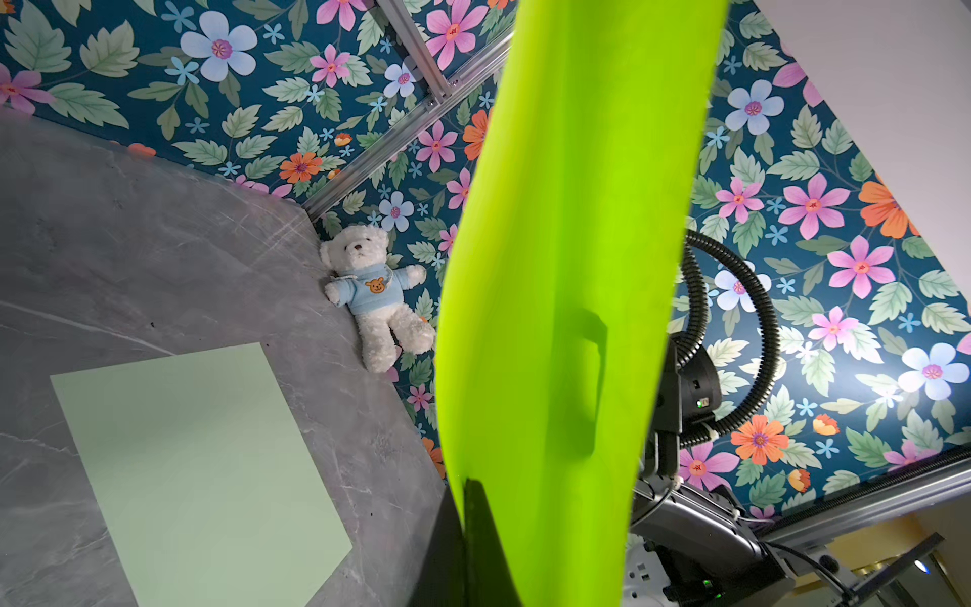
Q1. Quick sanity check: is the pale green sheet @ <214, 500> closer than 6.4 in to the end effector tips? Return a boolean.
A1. false

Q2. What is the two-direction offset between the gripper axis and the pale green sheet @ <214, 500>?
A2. 10.6 in to the left; 9.6 in down

